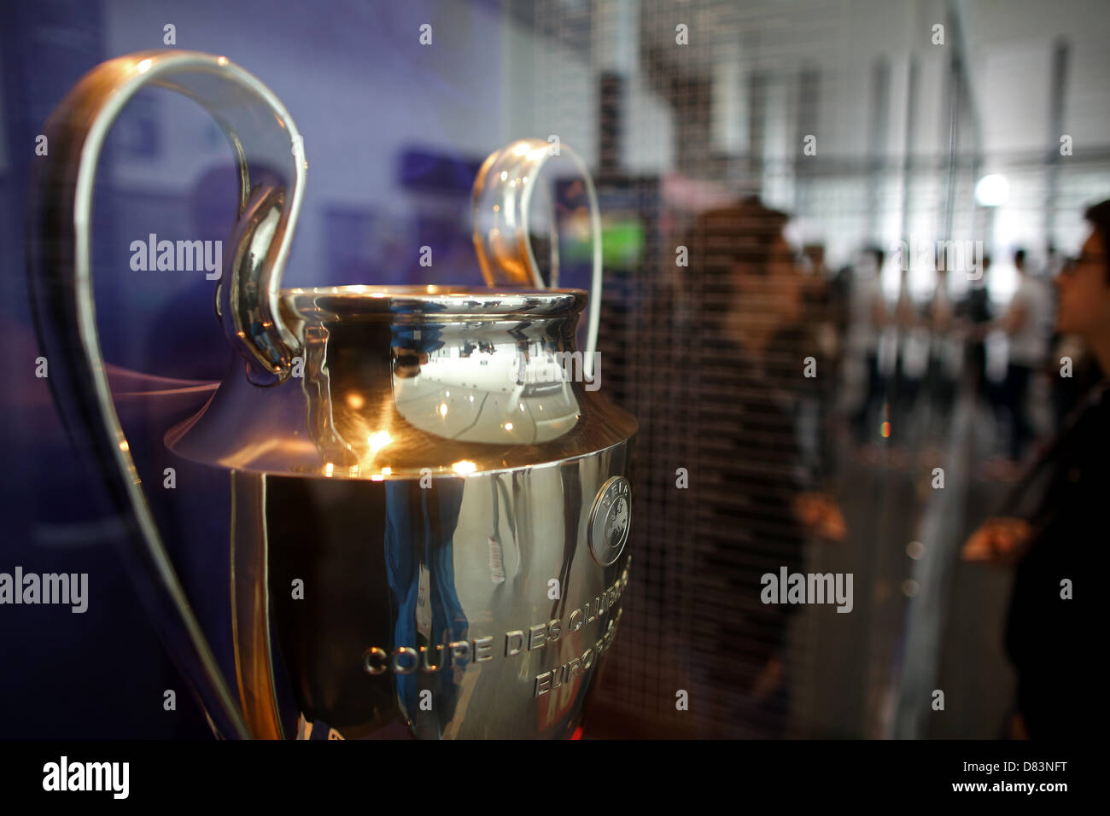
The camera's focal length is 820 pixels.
Give me the range from the camera to the curved trophy handle seen at (239, 300).
0.504 meters

Give me the range from the camera to the trophy rim seen at (434, 300).
0.492 meters

Give me the range from the camera to the blurred person seen at (751, 457).
1.476 meters

Give me the range from the camera to the spot at (756, 288).
1.408 meters

Give me the range from the camera to the silver trophy seen at (367, 444).
0.489 meters

Give me the range from the camera to the spot at (742, 107).
1.420 meters

Please compute the straight-line distance between the trophy rim seen at (434, 300) and the curved trophy handle seen at (239, 300).
0.122 meters

Say the depth of the uefa emblem medallion seen at (610, 521).
0.558 meters

